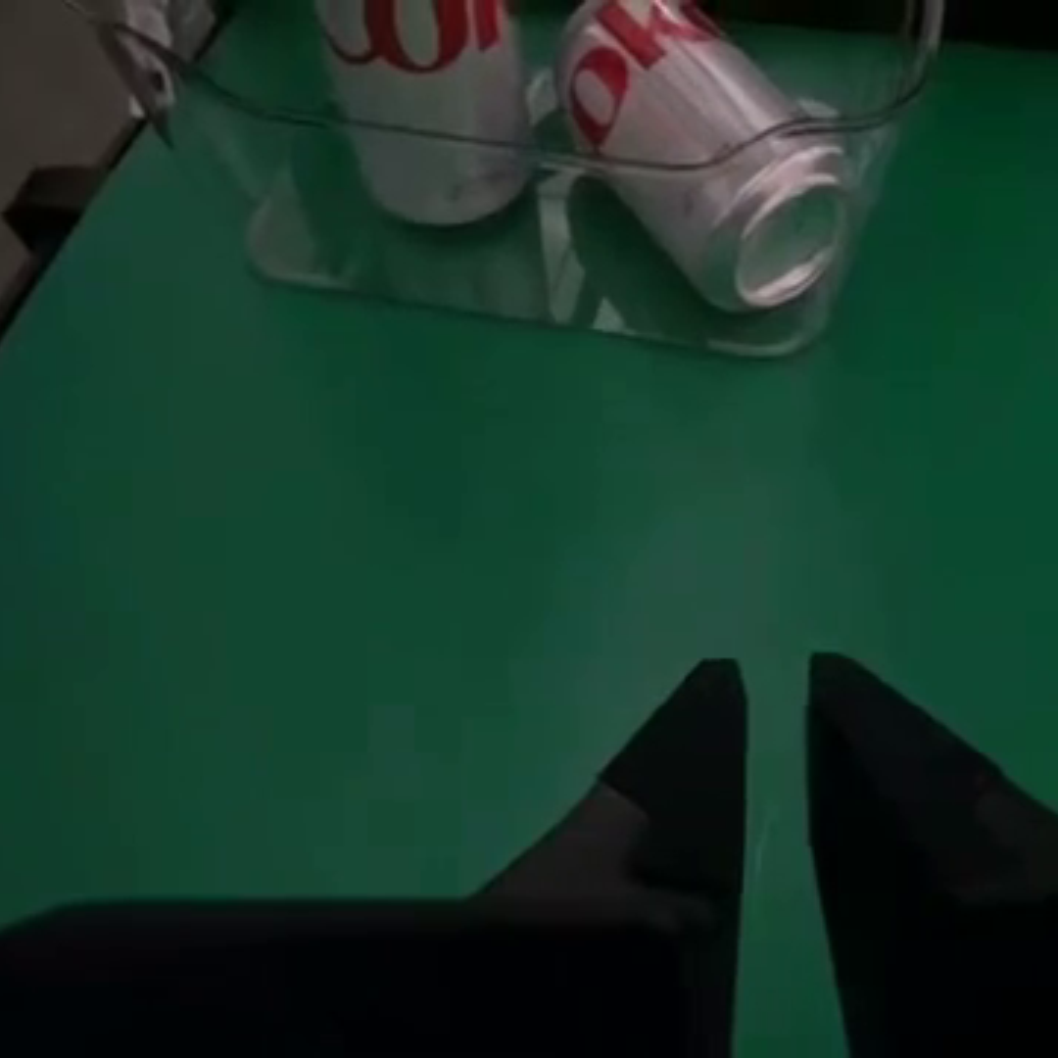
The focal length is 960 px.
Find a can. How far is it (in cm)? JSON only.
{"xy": [671, 101], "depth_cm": 31.2}
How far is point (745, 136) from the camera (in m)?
0.304
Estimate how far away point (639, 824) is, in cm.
6.7
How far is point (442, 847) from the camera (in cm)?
26.2
